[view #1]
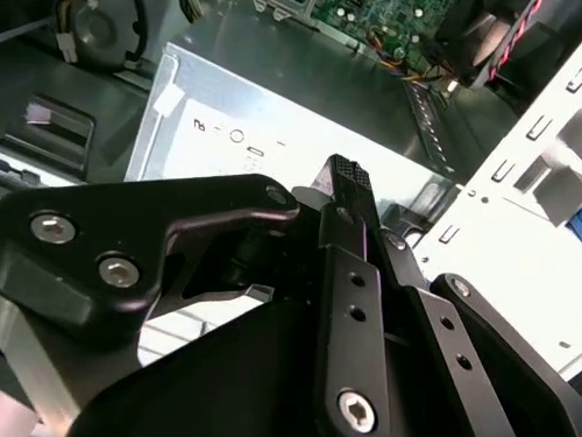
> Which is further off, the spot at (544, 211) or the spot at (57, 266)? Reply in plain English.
The spot at (544, 211) is more distant.
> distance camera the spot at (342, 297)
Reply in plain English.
It's 3.4 inches away.
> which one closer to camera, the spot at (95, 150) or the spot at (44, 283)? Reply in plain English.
The spot at (44, 283) is nearer.
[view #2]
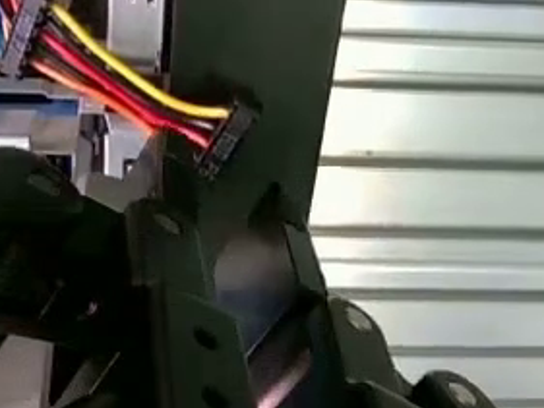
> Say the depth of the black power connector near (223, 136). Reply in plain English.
I'd say 6.2 inches.
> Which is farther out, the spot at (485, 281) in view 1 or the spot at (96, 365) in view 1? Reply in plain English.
It would be the spot at (485, 281) in view 1.
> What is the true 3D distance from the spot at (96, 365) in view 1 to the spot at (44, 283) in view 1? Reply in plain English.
Straight line: 0.6 inches.
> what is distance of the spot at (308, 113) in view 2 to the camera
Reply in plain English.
That's 6.9 inches.
